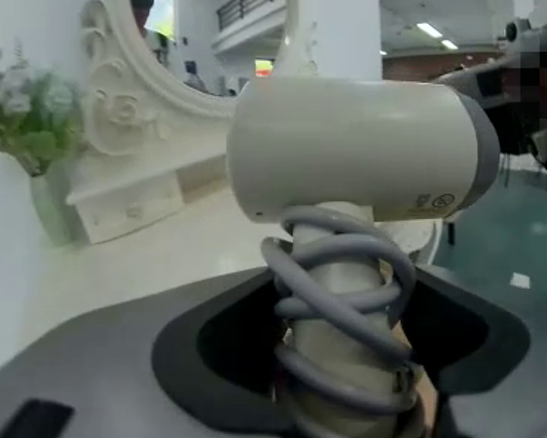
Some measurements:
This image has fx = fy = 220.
> Estimate the distance from the camera to pixel 293,0.
About 18.6 inches.
> depth check: pixel 241,243 vs the hair dryer at 359,167, which is farther
Pixel 241,243.
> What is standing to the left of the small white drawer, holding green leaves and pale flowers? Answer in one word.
Vase
> How far off is pixel 367,19 from whoever took this picture?
About 29.0 inches.
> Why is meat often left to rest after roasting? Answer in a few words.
To help it keep its juices
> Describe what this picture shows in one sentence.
A gripper holds a pale hair dryer with a grey cord wound around its handle, in front of a white vanity table with an ornate mirror and a vase of flowers.
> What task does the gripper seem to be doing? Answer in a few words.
Handling a hair dryer
> What's the distance to pixel 213,253 from the camera position?
About 12.6 inches.
